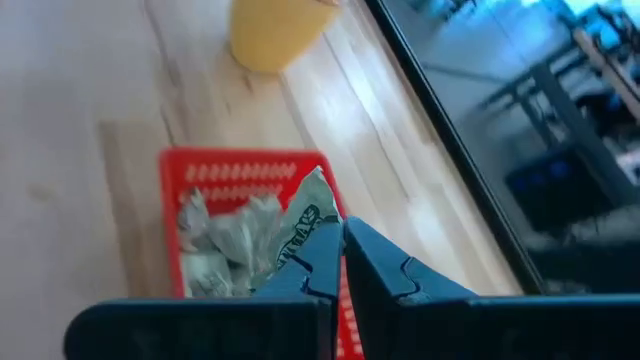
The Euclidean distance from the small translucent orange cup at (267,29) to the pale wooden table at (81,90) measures 14.5 centimeters.
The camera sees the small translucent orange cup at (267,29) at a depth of 27.2 centimeters.
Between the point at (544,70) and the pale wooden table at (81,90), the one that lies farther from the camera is the point at (544,70).
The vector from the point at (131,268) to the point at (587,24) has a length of 349.2 centimeters.
